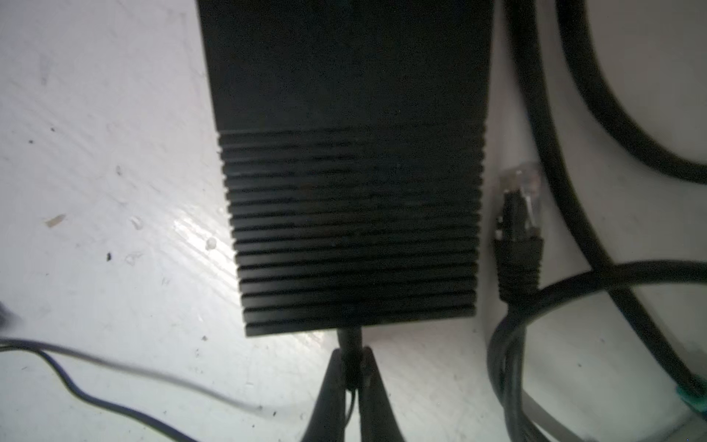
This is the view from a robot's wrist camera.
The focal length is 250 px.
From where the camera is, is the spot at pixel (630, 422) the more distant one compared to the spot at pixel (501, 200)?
Yes.

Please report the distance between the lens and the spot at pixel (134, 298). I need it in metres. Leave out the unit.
0.099

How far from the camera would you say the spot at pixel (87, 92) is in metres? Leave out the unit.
0.081

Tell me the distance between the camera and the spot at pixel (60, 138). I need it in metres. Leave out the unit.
0.085

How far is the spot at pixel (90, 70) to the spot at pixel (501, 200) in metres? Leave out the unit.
0.145

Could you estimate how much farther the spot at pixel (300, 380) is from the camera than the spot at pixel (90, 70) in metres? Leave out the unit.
0.030

